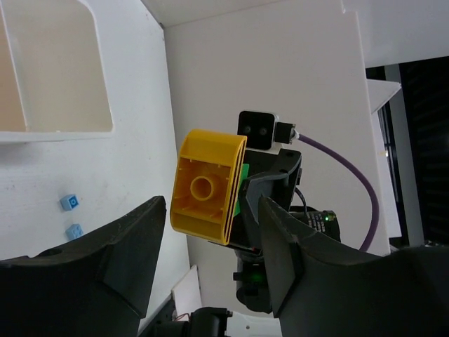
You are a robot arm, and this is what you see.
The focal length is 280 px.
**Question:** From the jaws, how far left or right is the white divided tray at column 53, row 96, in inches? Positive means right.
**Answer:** -7.3

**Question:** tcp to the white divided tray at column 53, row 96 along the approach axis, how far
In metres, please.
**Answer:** 0.175

